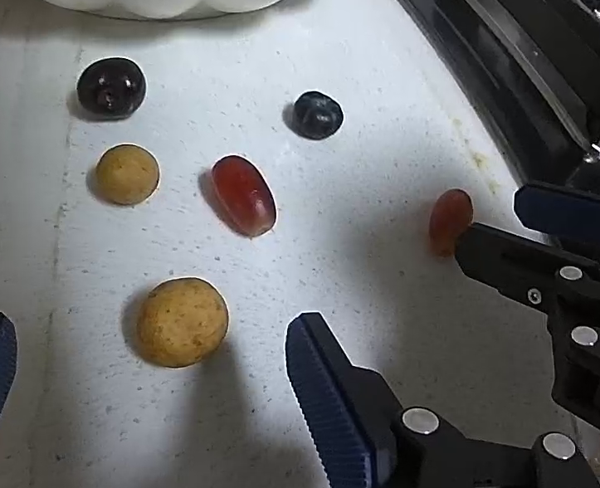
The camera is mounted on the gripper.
(1) What's the camera's distance to the dark cherry at <110, 88>?
Solution: 19 cm
(2) Measure the blueberry at <317, 115> to the dark cherry at <110, 88>, straight line.
Solution: 9 cm
(3) Check which of the blueberry at <317, 115> and pixel <256, 343> is farther from the camera.
Solution: the blueberry at <317, 115>
(4) Estimate how far from the lens the smaller tan fruit at <127, 173> is.
Solution: 17 cm
